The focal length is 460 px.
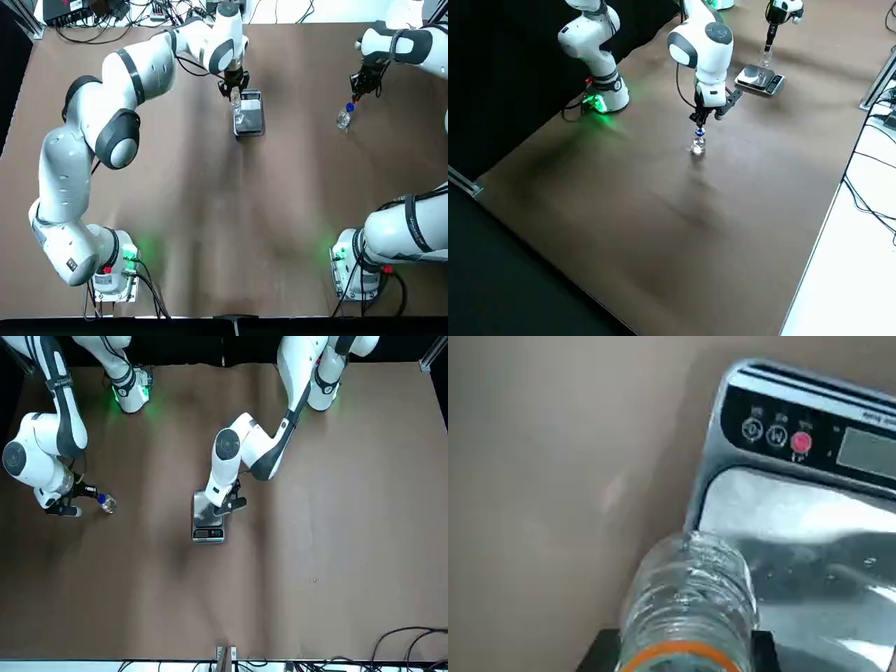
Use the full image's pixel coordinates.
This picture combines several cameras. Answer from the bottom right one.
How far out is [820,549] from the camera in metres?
0.256

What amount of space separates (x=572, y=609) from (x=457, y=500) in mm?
95

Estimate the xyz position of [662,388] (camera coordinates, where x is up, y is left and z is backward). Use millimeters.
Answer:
(67, 5, -267)

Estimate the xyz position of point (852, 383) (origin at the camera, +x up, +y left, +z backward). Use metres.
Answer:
(0.072, -0.107, -0.262)

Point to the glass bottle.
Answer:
[684, 668]

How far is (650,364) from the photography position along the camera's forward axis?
0.868 ft

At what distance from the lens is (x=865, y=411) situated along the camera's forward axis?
25.1 centimetres

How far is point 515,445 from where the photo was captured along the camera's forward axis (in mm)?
276

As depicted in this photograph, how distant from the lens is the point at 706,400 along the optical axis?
26.7 centimetres

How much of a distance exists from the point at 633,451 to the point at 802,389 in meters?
0.104

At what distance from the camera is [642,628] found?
146 mm

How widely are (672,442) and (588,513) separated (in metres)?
0.067

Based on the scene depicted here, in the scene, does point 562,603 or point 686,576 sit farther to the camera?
point 562,603

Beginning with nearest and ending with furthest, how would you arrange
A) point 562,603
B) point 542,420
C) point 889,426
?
point 889,426
point 542,420
point 562,603

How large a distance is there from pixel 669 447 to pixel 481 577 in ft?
0.468

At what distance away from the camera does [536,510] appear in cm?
28.4

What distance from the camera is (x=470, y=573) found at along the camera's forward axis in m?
0.293

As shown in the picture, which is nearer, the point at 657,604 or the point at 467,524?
the point at 657,604
